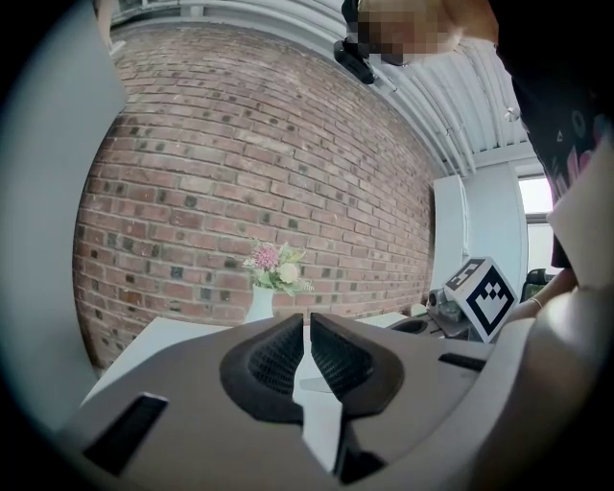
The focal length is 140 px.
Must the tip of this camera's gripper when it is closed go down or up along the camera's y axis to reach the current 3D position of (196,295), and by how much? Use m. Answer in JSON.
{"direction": "down", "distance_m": 0.126}

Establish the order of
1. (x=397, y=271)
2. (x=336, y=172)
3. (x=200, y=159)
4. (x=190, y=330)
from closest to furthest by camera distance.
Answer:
(x=190, y=330)
(x=200, y=159)
(x=336, y=172)
(x=397, y=271)

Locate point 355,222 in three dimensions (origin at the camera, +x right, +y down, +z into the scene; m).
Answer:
(0.243, -0.100, 0.689)

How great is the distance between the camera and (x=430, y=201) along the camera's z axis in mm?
1128

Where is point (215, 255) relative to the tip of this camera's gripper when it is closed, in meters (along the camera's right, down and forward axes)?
(-0.312, -0.012, 0.330)

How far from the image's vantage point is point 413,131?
1.126m

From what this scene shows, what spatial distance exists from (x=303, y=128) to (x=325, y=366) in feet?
2.623

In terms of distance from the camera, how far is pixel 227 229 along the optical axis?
458 mm

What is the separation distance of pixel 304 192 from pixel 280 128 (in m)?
0.313

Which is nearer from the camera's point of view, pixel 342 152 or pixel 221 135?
pixel 221 135

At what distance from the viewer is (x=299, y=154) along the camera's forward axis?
1.869ft

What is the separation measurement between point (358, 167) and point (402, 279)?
30.72 inches

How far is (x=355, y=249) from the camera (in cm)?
68.7

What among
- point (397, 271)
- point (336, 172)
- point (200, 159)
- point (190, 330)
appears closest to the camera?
point (190, 330)

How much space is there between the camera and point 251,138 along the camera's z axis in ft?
1.595

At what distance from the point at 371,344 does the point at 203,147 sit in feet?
2.228

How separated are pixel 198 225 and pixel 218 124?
1.373 ft

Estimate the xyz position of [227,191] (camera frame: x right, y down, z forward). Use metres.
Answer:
(-0.274, -0.182, 0.457)

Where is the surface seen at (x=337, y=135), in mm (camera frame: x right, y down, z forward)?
(166, -574, 661)

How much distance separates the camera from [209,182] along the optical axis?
1.412ft

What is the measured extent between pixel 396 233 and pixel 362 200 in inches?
14.02

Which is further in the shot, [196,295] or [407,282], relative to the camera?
[407,282]

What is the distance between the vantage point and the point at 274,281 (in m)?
0.305

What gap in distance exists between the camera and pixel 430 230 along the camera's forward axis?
1.096 m

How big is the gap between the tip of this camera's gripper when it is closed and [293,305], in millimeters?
484

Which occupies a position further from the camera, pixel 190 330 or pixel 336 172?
pixel 336 172

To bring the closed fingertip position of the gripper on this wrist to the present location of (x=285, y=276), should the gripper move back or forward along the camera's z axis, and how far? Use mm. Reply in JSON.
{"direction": "forward", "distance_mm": 194}
